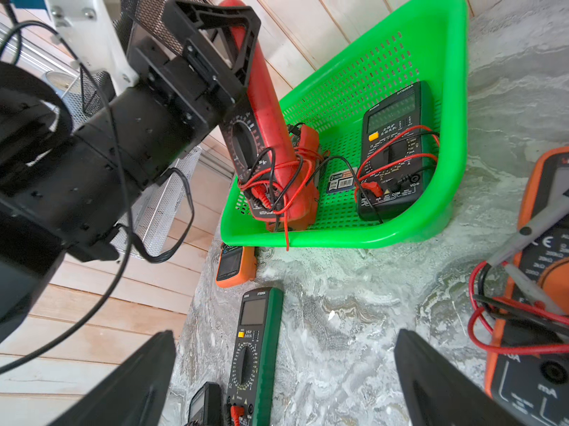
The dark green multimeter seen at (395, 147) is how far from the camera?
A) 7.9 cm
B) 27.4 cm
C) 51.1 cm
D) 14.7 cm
B) 27.4 cm
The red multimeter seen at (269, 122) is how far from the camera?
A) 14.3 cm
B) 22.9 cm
B) 22.9 cm
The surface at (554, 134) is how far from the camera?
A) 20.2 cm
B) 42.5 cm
A) 20.2 cm
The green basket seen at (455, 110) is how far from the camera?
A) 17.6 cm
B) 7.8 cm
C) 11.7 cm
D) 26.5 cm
A) 17.6 cm
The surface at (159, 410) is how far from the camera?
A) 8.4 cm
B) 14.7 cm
A) 8.4 cm
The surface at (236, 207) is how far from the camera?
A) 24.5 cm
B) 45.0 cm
B) 45.0 cm
